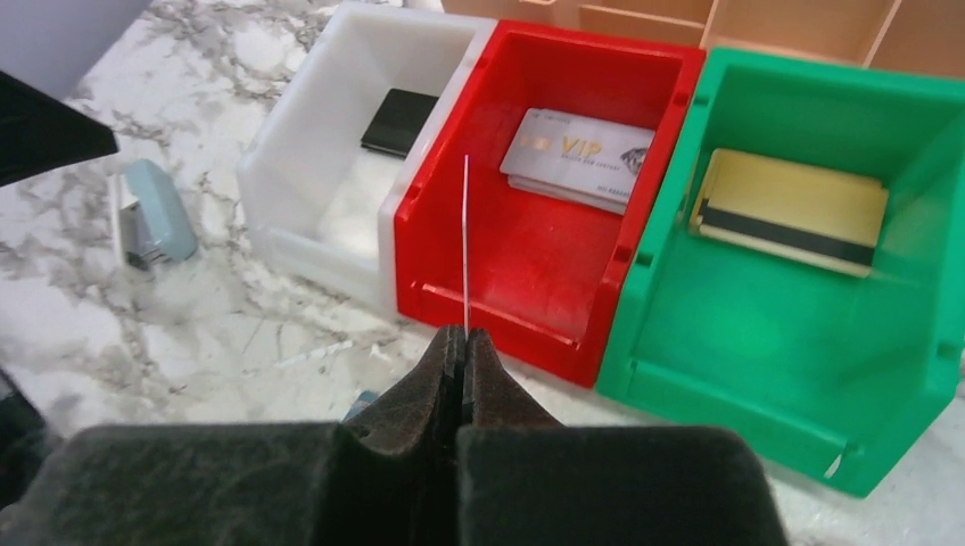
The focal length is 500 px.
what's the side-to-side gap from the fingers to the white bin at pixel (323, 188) Close to 0.113 meters left.
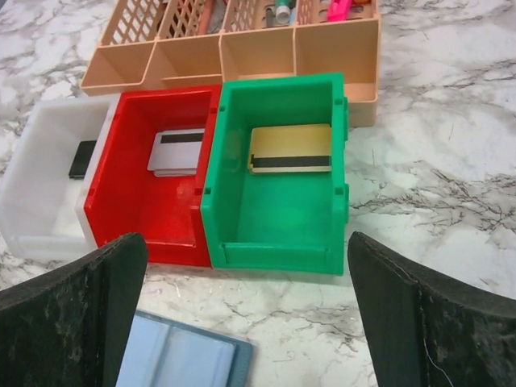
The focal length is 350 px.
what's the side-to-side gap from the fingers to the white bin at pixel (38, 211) Close to 0.253 meters left.
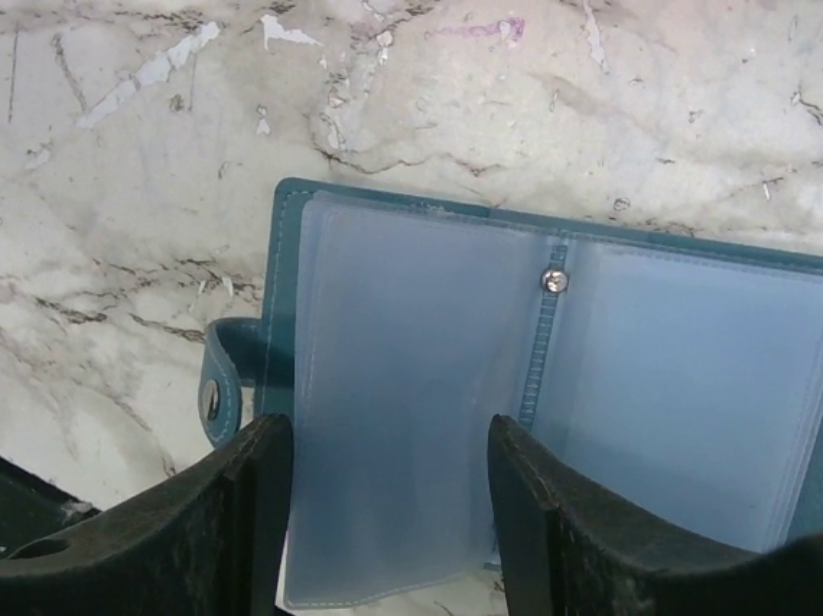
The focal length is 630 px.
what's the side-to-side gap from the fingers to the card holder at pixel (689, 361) Close to 0.077 meters right.
